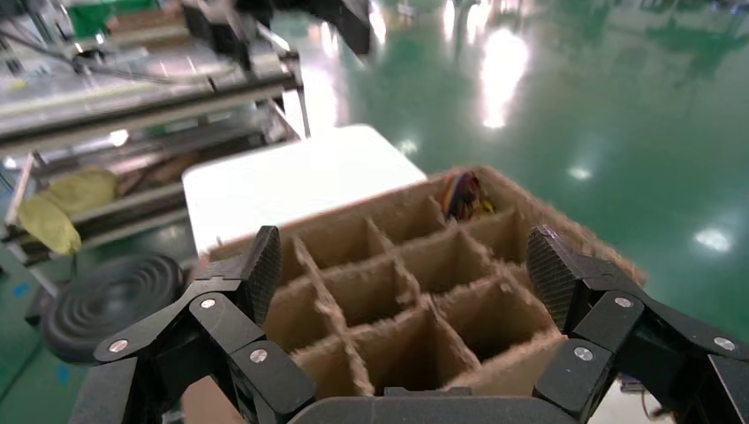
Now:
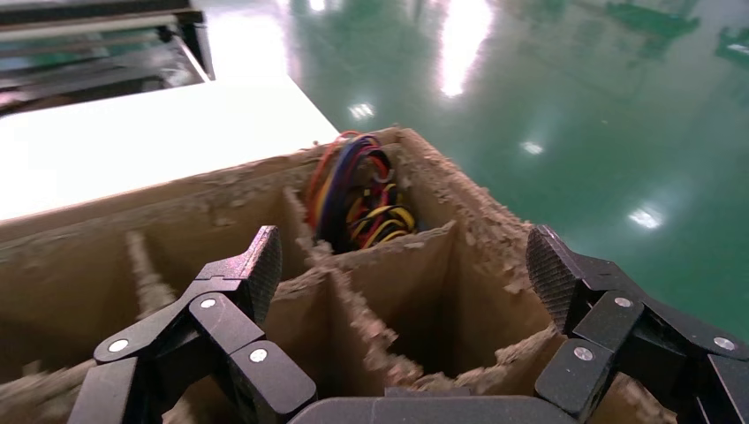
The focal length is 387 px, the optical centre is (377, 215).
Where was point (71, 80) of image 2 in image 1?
[197, 141]
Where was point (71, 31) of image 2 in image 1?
[217, 108]
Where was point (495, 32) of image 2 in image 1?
[532, 69]
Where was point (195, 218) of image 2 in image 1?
[387, 213]
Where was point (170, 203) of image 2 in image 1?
[378, 206]
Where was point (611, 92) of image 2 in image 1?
[654, 114]
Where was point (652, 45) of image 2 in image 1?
[699, 65]
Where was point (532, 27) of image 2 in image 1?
[571, 60]
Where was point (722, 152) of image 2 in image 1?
out of view
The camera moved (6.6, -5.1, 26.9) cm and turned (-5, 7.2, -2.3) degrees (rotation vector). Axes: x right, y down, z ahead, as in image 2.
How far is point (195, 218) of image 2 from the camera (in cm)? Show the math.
Match in image 1: (387, 213)
Lens distortion: small
With the camera's turn undone = (387, 213) rotated by (5, -7.2, 2.3) degrees = (339, 178)
Disparity in x = 339 - 195 = 144 px
Pixels from centre = 339 - 377 = -38 px
Depth = (focal length × move right - pixels from centre × move ahead) / disparity = (387 × 6.6 - (-38) × 26.9) / 144 = (2554.2 - (-1022.2)) / 144 = 3576.4 / 144 = 24.8 cm
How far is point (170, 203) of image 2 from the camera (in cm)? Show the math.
Match in image 1: (378, 206)
Lens distortion: small
With the camera's turn undone = (378, 206) rotated by (5, -7.2, 2.3) degrees = (330, 171)
Disparity in x = 330 - 170 = 160 px
Pixels from centre = 330 - 377 = -47 px
Depth = (focal length × move right - pixels from centre × move ahead) / disparity = (387 × 6.6 - (-47) × 26.9) / 160 = (2554.2 - (-1264.3)) / 160 = 3818.5 / 160 = 23.9 cm
